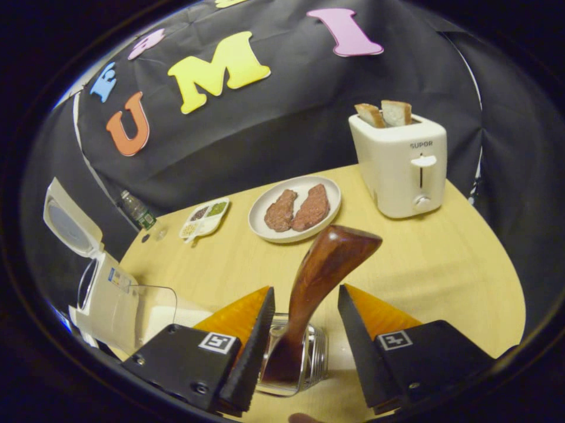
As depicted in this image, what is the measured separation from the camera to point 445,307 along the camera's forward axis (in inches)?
5.12

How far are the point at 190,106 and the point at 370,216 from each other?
0.730 metres

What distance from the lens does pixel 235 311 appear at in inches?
4.01

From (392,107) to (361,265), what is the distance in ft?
1.036

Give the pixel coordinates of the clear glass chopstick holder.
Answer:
[299,359]

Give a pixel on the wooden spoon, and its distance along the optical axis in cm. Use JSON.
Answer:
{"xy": [322, 276], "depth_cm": 9.4}

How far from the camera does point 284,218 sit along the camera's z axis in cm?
38.6

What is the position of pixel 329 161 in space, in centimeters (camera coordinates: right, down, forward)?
(16.3, -20.4, 63.8)

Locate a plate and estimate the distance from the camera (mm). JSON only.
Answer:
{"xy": [294, 208], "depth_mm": 413}

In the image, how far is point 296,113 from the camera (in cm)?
54.7

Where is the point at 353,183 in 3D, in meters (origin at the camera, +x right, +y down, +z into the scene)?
(0.161, -0.075, 0.410)

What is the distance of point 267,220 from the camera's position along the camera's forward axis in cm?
40.3

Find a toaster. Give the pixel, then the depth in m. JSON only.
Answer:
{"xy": [399, 164], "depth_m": 0.204}

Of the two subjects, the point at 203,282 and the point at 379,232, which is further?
the point at 203,282

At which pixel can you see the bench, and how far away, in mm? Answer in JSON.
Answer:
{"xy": [452, 265], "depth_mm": 166}

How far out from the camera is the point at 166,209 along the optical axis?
0.844m

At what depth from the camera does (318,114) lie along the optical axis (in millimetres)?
539

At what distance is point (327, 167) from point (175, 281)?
627 mm

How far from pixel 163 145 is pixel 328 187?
70.6cm

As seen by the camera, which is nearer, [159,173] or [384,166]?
[384,166]

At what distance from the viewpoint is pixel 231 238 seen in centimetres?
42.1

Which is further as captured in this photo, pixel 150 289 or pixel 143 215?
pixel 143 215
